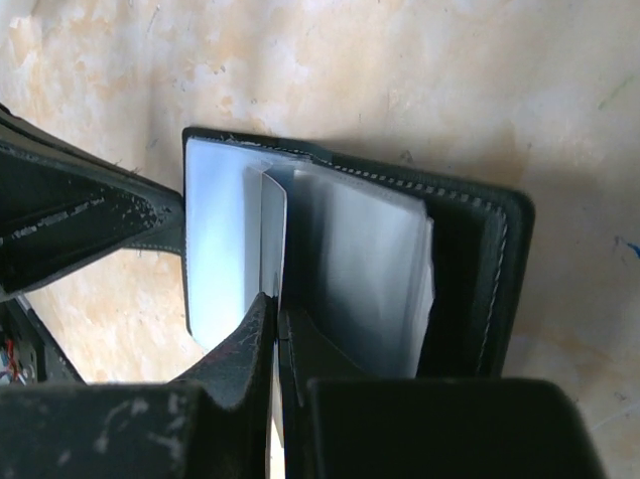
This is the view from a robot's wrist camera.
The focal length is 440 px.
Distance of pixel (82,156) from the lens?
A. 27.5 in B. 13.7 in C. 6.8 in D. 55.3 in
C
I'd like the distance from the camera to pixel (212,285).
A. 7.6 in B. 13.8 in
A
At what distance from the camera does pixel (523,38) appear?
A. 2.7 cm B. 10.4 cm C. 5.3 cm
B
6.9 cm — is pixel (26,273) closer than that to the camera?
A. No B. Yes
A
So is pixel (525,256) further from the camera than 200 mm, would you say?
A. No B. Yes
A
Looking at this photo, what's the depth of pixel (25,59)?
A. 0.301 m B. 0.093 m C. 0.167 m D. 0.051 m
A
